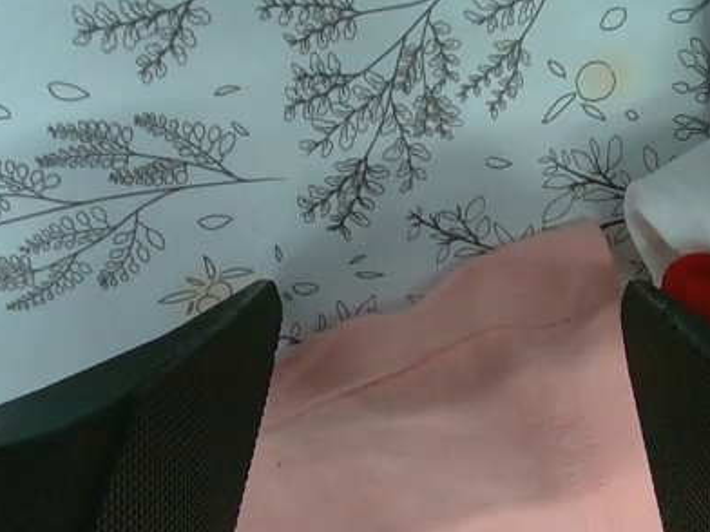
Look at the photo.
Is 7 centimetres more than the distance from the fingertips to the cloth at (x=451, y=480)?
Yes
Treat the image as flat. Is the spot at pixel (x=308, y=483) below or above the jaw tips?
Below
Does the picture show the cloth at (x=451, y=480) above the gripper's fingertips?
No
